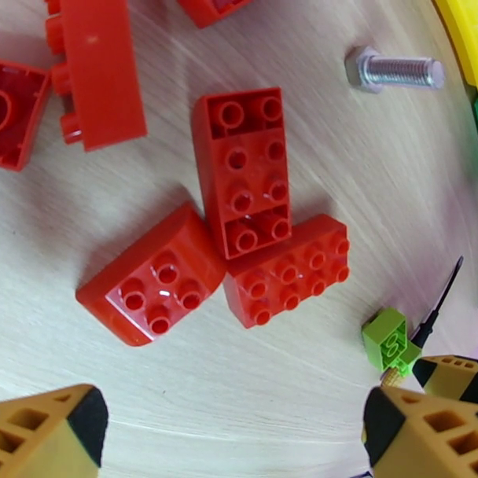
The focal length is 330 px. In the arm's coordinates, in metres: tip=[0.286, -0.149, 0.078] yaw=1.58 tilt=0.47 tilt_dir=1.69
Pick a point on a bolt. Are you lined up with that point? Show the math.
Bolt: pixel (394, 71)
Going straight down, the gripper lands at: (180, 316)
Gap right in the picture ~ 0.101 m
Gap up in the picture ~ 0.104 m
Picture right, in the arm's axes = (cos(yaw), sin(yaw)) = (cos(1.58), sin(1.58)) = (-0.009, 1.000)
Picture up, in the arm's axes = (-sin(yaw), cos(yaw)) = (-1.000, -0.009)
Move = gap right * picture right + gap up * picture up = 0.101 * (-0.009, 1.000) + 0.104 * (-1.000, -0.009) = (-0.105, 0.100) m
New position = tip + move = (0.286, -0.149) + (-0.105, 0.100) = (0.181, -0.049) m
Length of the move = sqrt((-0.105)**2 + 0.100**2) = 0.145 m
Lined up (within 0.02 m)? 0.145 >= 0.02, so no
